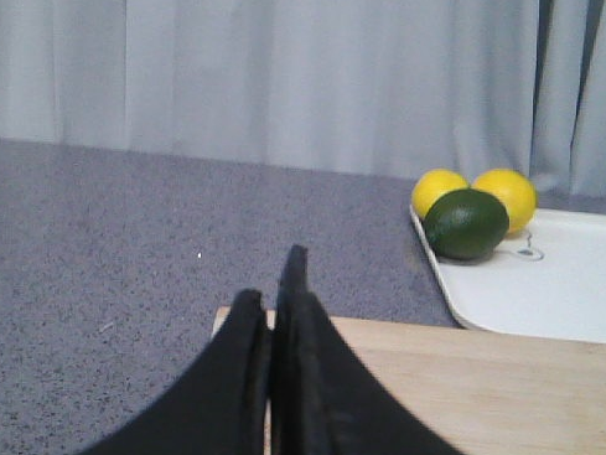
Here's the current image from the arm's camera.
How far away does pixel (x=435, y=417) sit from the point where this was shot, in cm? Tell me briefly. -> Seen from the camera, pixel (x=435, y=417) lies at a depth of 36.3 cm.
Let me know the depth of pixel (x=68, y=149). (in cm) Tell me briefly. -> The estimated depth of pixel (x=68, y=149) from the camera is 78.1 cm.
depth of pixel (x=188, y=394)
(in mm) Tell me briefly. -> The distance from the camera to pixel (x=188, y=394) is 81 mm.
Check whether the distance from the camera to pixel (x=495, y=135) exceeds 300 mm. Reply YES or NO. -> YES
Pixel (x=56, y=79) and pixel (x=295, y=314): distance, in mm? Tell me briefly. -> Measured point to point, pixel (x=56, y=79) and pixel (x=295, y=314) are 742 mm apart.
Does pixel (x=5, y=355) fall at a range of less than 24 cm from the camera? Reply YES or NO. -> NO
